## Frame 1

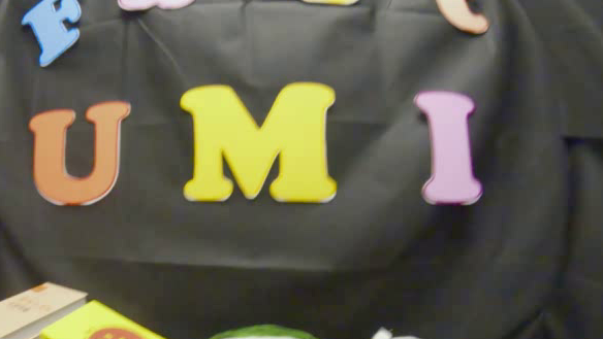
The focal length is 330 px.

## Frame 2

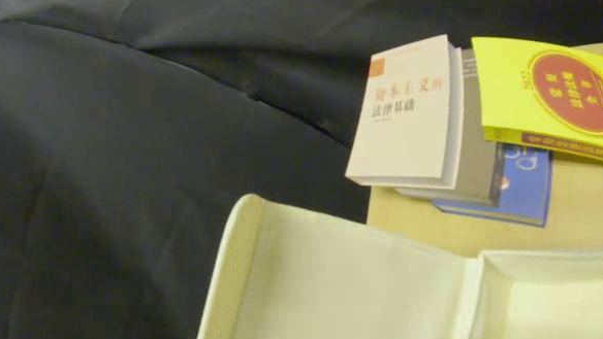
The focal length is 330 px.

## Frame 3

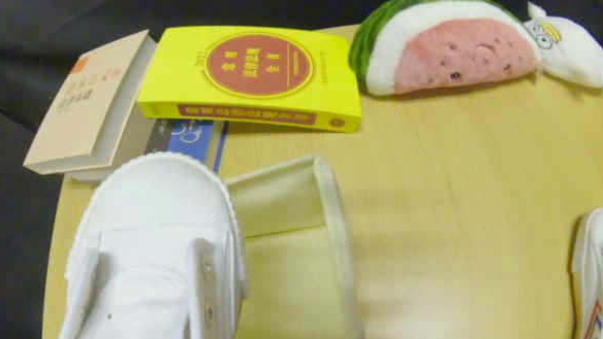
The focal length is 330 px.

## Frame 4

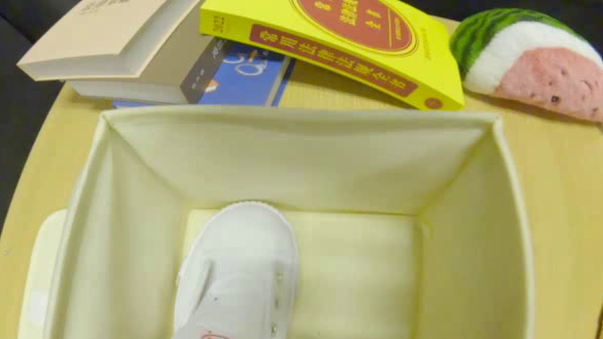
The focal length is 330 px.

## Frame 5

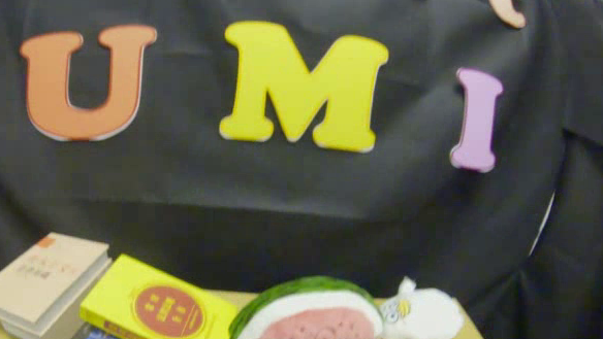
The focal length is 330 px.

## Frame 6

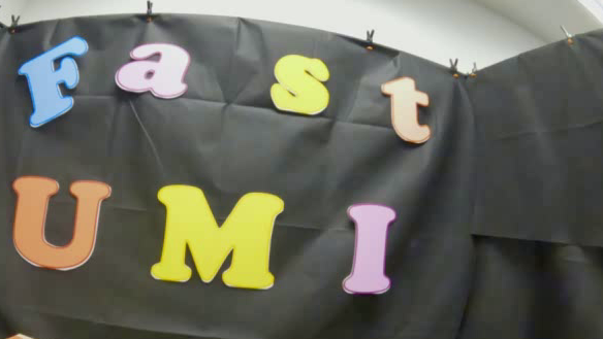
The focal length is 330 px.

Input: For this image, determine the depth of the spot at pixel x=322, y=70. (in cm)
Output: Approximately 111.4 cm.
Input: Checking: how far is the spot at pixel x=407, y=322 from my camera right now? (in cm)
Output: Approximately 94.0 cm.
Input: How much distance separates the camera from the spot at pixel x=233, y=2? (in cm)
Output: Approximately 112.9 cm.
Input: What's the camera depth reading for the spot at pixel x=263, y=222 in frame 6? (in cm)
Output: Approximately 91.4 cm.
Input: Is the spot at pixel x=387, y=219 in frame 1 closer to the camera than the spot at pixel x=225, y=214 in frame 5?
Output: No.
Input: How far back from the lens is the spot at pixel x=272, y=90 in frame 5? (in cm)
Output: Approximately 61.2 cm.
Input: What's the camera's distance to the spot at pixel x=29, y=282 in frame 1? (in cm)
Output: Approximately 66.1 cm.
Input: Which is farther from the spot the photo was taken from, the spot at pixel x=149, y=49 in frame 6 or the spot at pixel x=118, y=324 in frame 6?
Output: The spot at pixel x=149, y=49 in frame 6.
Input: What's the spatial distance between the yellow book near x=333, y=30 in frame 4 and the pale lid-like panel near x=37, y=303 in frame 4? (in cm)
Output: Approximately 41.0 cm.
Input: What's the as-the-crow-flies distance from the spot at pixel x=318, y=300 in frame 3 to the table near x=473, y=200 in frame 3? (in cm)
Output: Approximately 21.2 cm.
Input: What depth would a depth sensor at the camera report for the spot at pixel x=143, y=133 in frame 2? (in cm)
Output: Approximately 70.4 cm.
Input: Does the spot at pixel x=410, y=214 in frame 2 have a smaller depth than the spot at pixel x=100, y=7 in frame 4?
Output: No.
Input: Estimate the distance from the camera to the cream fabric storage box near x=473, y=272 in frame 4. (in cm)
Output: Approximately 16.6 cm.
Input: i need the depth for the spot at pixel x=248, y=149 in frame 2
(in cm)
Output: Approximately 83.9 cm.
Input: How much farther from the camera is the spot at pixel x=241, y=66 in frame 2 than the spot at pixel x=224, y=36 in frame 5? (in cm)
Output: 19.8 cm.
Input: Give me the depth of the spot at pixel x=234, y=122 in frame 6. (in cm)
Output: Approximately 97.9 cm.
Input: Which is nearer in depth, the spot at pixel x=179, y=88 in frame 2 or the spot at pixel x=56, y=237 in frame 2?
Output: The spot at pixel x=56, y=237 in frame 2.
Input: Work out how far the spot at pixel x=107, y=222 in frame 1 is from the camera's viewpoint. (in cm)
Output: Approximately 70.2 cm.
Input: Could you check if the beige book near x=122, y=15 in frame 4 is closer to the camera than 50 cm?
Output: Yes.
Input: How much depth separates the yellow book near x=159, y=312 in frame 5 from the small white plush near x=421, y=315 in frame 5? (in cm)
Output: Approximately 7.0 cm.
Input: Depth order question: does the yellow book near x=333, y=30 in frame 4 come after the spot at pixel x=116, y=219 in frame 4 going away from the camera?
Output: Yes.
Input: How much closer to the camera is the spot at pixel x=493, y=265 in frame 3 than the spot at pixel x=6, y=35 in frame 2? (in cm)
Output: 25.0 cm.
